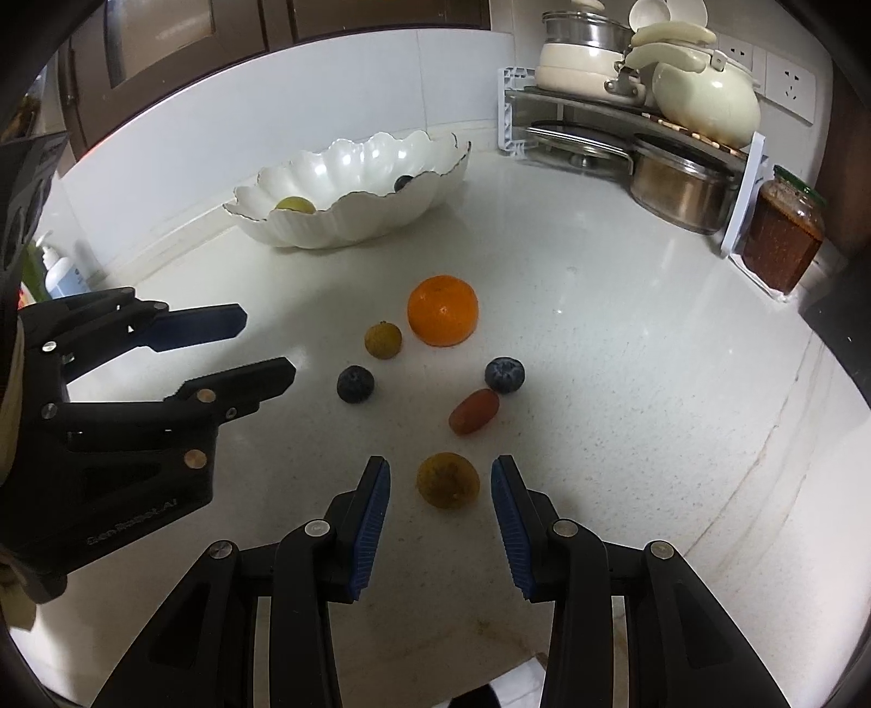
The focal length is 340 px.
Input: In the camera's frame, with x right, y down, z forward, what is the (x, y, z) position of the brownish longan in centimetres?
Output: (-3.5, -2.0, 20.1)
